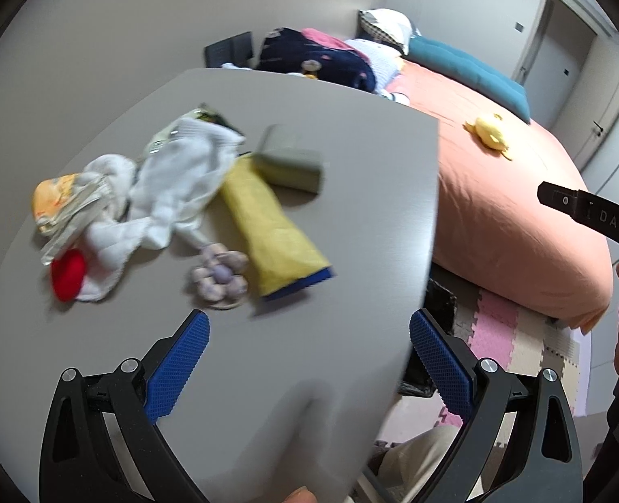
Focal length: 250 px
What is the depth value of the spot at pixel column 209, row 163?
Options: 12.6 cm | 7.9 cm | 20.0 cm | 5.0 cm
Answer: 20.0 cm
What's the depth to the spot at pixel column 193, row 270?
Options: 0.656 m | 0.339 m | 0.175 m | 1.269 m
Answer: 0.175 m
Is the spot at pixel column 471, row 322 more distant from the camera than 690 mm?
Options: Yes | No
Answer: Yes
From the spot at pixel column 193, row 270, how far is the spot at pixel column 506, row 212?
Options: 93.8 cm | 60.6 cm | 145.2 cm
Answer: 93.8 cm
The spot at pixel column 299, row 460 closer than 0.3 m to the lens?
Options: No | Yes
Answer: Yes
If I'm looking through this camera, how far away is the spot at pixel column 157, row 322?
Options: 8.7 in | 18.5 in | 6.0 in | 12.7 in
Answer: 6.0 in
